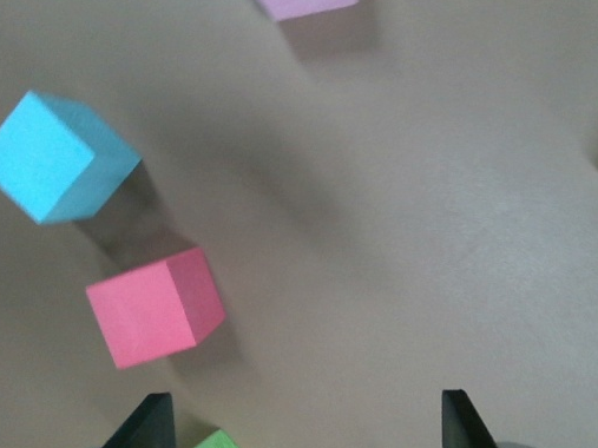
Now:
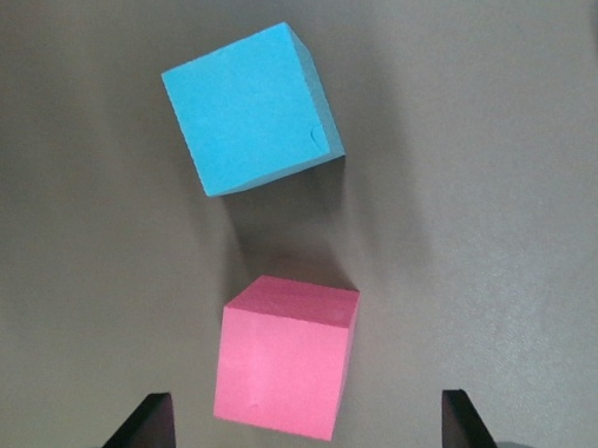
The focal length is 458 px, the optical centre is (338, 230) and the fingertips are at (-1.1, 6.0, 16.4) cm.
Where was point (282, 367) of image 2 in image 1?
[141, 309]
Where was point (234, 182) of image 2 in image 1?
[49, 203]
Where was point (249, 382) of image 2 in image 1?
[126, 331]
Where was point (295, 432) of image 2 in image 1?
[172, 350]
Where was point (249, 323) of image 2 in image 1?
[106, 293]
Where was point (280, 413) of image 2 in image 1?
[156, 342]
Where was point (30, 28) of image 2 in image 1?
out of view
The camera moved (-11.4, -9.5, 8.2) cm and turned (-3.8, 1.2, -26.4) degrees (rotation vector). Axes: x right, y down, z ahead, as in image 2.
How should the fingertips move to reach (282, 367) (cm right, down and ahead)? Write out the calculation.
Same point in image 1: (141, 309)
Lens distortion: small
With the camera's turn undone = (141, 309) rotated by (3.8, -1.2, 26.4) degrees = (122, 181)
Disparity in y = 181 − 367 = -186 px
Pixels from centre = 181 − 230 = -49 px
Depth = (focal length × move down − pixels from centre × move ahead) ÷ disparity = (458 × (-9.5) − (-49) × 8.2) ÷ (-186) = (-4351 − (-401.8)) ÷ (-186) = -3949.2 ÷ (-186) = 21.2 cm
Right of the camera = (x − centre x) × depth ÷ focal length = (282 − 338) × 21.2 ÷ 458 = -2.6 cm
Down from the camera = (y − centre y) × depth ÷ focal length = (367 − 230) × 21.2 ÷ 458 = 6.3 cm
From the fingertips = (right, down, depth) − fingertips = (-2.6, 6.3, 21.2) − (-1.1, 6.0, 16.4) = (-1.5, 0.3, 4.8) cm
Between the fingers? no
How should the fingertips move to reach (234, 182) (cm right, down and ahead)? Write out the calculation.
Same point in image 1: (49, 203)
Lens distortion: small
With the camera's turn undone = (49, 203) rotated by (3.8, -1.2, 26.4) degrees = (82, 41)
Disparity in x = 82 − 234 = -152 px
Pixels from centre = 82 − 338 = -256 px
Depth = (focal length × move right − pixels from centre × move ahead) ÷ disparity = (458 × (-11.4) − (-256) × 8.2) ÷ (-152) = (-5221.2 − (-2099.2)) ÷ (-152) = -3122 ÷ (-152) = 20.5 cm
Right of the camera = (x − centre x) × depth ÷ focal length = (234 − 338) × 20.5 ÷ 458 = -4.7 cm
Down from the camera = (y − centre y) × depth ÷ focal length = (182 − 230) × 20.5 ÷ 458 = -2.1 cm
From the fingertips = (right, down, depth) − fingertips = (-4.7, -2.1, 20.5) − (-1.1, 6.0, 16.4) = (-3.6, -8.1, 4.1) cm
Between the fingers? no
